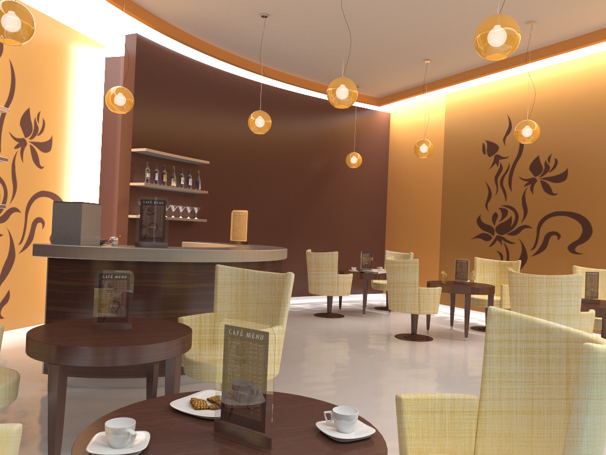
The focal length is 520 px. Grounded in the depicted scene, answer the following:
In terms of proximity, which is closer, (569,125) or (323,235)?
(569,125)

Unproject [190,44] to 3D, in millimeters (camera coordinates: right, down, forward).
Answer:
(-1593, -2589, 7417)

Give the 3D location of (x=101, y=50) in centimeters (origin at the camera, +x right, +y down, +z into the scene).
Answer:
(-283, -249, 737)

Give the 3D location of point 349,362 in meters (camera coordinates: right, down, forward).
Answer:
(0.46, 1.35, 5.24)

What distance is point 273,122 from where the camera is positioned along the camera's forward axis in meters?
9.16

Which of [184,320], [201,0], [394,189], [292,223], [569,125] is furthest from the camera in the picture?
[394,189]

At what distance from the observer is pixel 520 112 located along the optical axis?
8115 millimetres

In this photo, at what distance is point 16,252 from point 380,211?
674cm

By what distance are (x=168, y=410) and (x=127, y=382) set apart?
8.69ft

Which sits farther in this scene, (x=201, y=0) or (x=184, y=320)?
(x=201, y=0)

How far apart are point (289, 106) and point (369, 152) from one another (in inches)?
80.5

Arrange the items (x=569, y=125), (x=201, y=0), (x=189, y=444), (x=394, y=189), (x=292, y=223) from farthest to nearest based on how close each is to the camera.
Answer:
(x=394, y=189)
(x=292, y=223)
(x=569, y=125)
(x=201, y=0)
(x=189, y=444)

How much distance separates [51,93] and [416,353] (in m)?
5.39

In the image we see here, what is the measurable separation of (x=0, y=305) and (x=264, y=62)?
520cm

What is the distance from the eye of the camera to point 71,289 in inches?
159

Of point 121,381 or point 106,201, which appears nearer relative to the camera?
point 121,381

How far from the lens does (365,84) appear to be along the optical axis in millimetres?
9496

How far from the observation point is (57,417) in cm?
254

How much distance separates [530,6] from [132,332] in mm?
5716

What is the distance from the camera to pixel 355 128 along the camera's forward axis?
1031 centimetres

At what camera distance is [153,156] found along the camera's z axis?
7.25 meters

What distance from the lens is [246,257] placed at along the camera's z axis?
453cm

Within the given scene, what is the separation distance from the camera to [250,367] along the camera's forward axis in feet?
4.82
